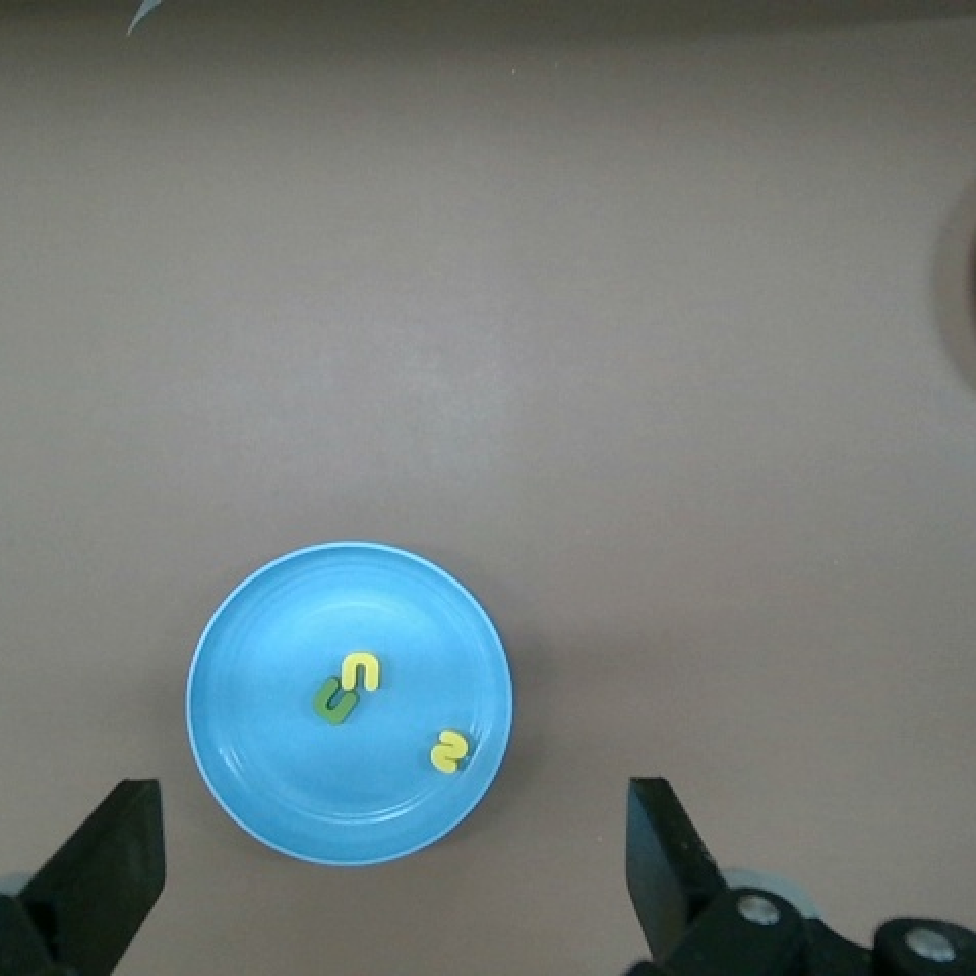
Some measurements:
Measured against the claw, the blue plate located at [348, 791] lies left.
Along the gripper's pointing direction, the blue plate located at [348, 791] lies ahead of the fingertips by 12.7 inches.
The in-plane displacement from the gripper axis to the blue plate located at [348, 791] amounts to 2.1 inches to the left and 6.0 inches down.
